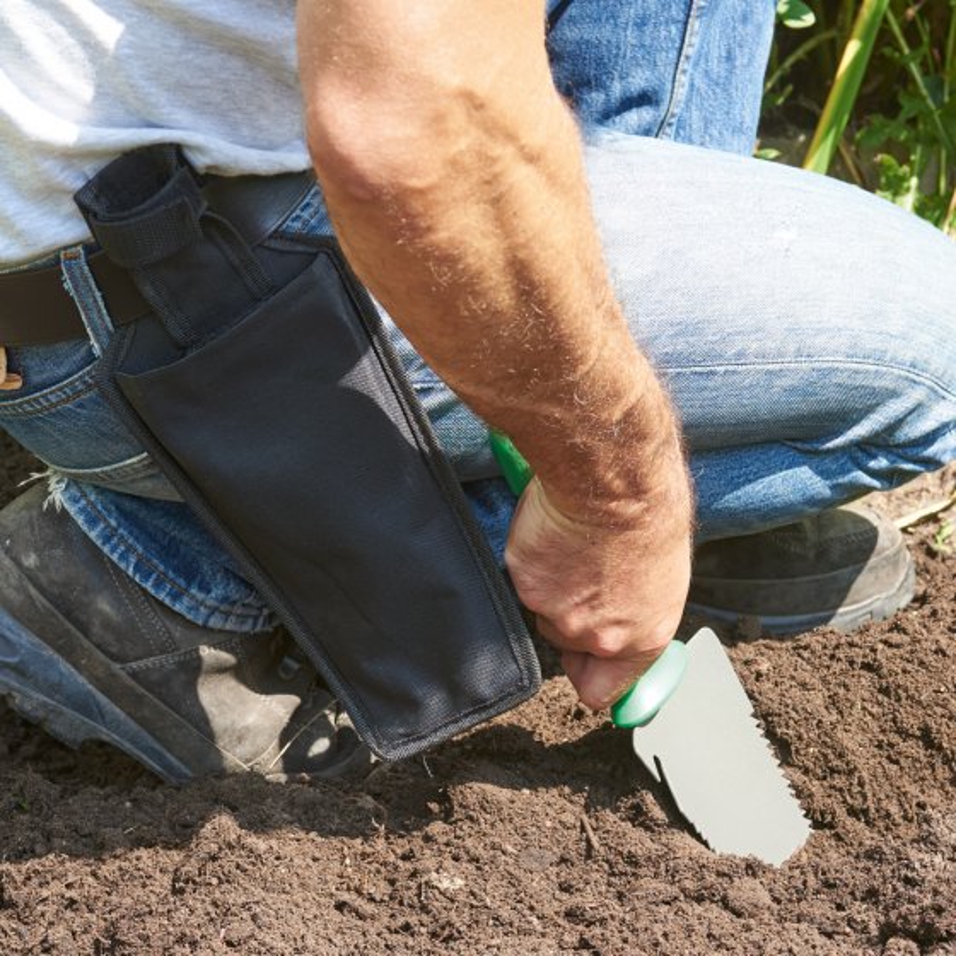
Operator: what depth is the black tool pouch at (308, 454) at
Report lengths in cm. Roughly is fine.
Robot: 95 cm
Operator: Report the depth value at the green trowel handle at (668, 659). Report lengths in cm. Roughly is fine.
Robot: 100 cm
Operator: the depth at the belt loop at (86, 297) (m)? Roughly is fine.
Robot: 0.93 m
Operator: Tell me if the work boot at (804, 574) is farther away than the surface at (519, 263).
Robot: yes
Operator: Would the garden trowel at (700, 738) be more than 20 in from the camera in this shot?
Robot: yes
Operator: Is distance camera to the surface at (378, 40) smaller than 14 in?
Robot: no
